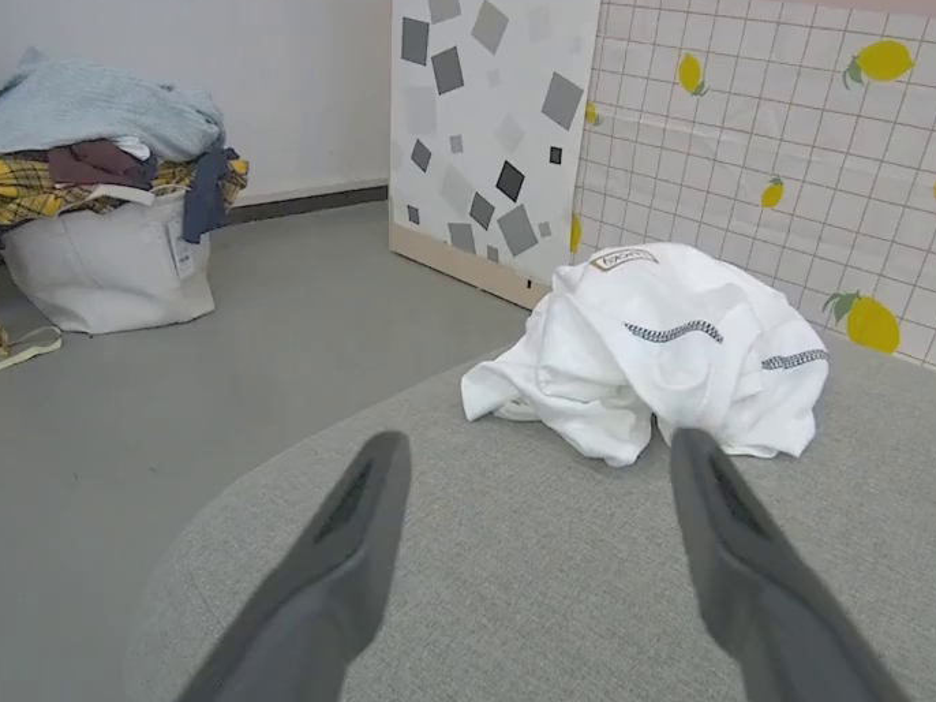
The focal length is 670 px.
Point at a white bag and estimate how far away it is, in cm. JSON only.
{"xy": [109, 269], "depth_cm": 114.9}
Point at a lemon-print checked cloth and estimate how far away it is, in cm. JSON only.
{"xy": [6, 194], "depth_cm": 99.1}
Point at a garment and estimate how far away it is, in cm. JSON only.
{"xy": [661, 338], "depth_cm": 35.9}
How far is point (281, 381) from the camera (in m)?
1.156
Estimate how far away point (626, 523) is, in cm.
33.0
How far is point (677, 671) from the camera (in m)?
0.264
